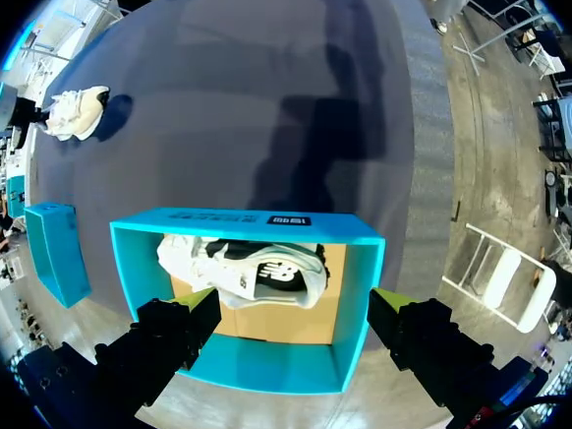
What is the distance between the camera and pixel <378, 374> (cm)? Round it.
About 125 cm.
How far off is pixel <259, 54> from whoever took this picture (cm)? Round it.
About 30 cm.
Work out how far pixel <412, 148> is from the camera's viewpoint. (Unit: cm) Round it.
About 31 cm.
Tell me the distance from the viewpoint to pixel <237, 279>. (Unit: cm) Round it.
About 26 cm.
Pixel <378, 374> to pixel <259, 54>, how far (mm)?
About 2090 mm.
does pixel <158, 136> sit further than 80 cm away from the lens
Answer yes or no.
No.
